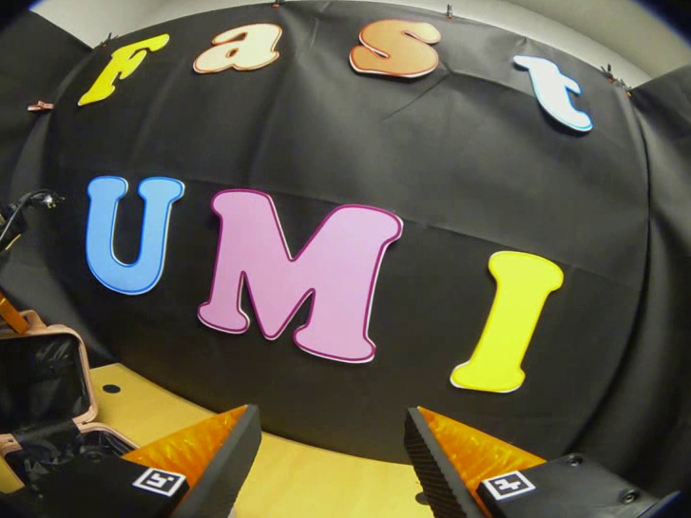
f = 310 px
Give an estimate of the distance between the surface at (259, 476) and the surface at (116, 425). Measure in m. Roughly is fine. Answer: 0.37
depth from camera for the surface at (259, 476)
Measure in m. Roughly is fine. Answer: 0.45
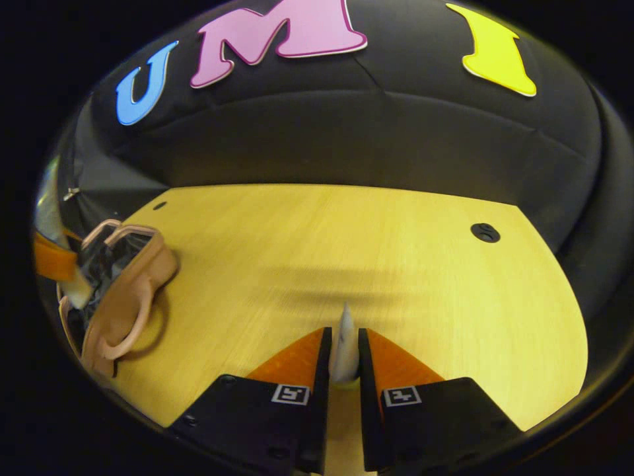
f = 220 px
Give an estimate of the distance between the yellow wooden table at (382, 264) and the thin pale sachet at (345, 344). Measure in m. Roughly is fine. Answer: 0.16
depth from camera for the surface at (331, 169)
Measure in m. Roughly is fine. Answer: 0.42
